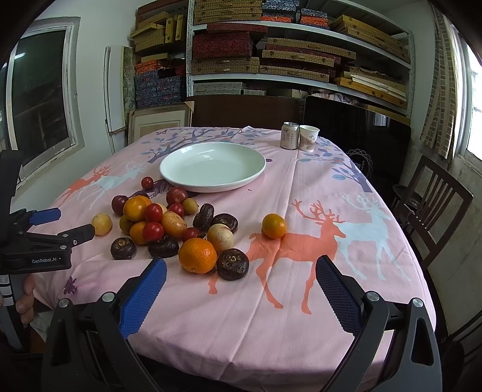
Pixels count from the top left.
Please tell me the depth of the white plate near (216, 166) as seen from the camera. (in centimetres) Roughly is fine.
The camera is separated from the white plate near (216, 166) by 47 cm.
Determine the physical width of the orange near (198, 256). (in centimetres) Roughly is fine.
From the image, the width of the orange near (198, 256) is estimated at 5 cm.
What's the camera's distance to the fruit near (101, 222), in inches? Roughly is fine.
The depth of the fruit near (101, 222) is 10 in.
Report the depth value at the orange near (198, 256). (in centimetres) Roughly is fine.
The orange near (198, 256) sits 20 cm from the camera.
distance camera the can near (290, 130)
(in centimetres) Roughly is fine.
The range from the camera to the can near (290, 130) is 58 cm.
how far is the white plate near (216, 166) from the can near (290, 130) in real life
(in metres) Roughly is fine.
In the real scene, the can near (290, 130) and the white plate near (216, 166) are separated by 0.30 m, point to point.
